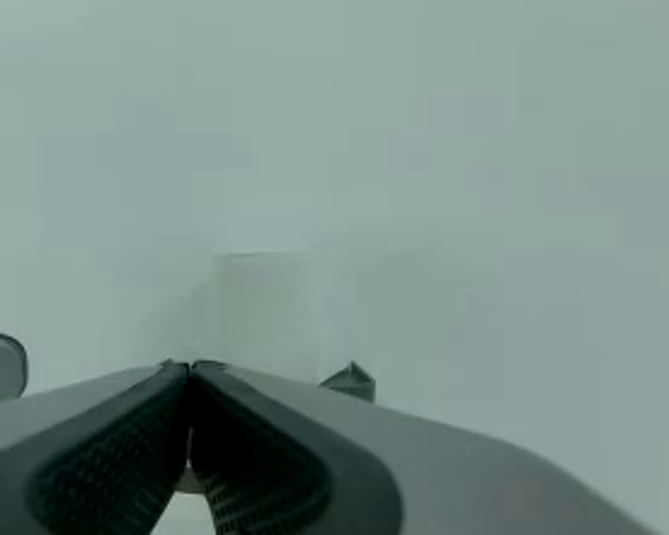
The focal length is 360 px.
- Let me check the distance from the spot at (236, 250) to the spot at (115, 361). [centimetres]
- 17.6 centimetres
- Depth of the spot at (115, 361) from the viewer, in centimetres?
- 34.1 centimetres
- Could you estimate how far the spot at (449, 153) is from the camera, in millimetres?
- 411 millimetres
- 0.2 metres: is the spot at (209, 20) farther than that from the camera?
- Yes
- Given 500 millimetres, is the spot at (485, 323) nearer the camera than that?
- Yes
